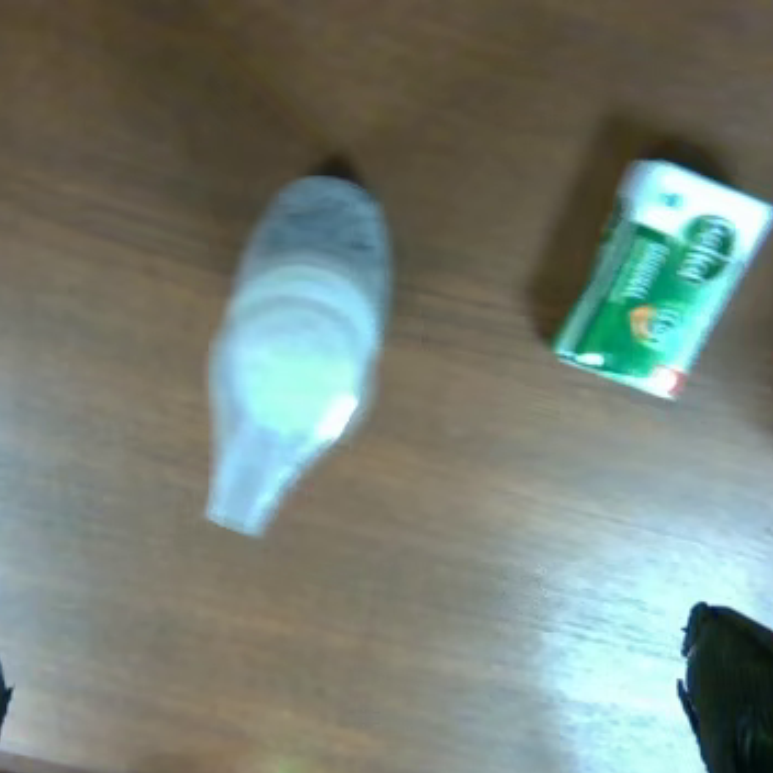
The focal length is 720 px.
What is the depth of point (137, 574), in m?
0.368
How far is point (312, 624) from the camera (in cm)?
37.7
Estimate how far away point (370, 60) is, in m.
0.290
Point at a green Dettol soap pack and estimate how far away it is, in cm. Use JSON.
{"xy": [688, 227], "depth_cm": 28.2}
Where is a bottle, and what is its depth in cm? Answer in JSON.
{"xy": [297, 341], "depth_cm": 16.2}
